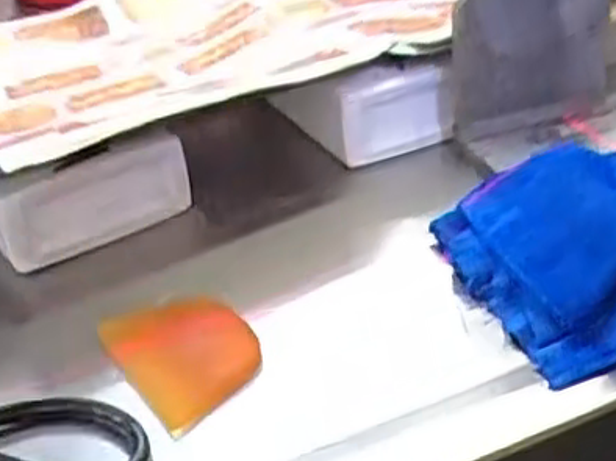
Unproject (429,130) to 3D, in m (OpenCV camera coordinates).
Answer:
(0.075, -0.062, 0.593)

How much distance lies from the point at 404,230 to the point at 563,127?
138 mm

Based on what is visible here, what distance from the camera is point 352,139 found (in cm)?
57.5

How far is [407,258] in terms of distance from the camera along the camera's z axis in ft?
1.662

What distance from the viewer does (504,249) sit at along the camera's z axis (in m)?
0.457

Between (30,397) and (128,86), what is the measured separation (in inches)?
9.40

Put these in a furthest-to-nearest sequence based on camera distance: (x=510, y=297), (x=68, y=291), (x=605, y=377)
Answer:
(x=68, y=291)
(x=510, y=297)
(x=605, y=377)

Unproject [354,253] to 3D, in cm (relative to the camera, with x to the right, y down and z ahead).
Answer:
(2.5, 1.3, 51.4)

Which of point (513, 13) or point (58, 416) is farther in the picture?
point (513, 13)

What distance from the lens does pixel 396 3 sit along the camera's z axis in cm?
63.8

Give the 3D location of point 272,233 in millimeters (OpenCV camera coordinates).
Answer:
(-19, 2, 531)

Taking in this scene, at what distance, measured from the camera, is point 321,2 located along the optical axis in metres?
0.647

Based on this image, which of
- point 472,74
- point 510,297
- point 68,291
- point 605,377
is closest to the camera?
point 605,377

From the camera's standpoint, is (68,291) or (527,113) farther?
(527,113)

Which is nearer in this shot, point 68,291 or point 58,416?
point 58,416

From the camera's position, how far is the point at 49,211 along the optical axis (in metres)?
0.511

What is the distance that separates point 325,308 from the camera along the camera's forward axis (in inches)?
18.95

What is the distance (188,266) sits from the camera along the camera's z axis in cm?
51.0

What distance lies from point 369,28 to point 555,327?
0.262 m

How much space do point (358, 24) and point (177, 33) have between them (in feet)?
0.441

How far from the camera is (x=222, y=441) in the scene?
15.64 inches

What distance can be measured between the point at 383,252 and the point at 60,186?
0.173 meters

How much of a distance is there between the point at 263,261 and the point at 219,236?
0.121 feet
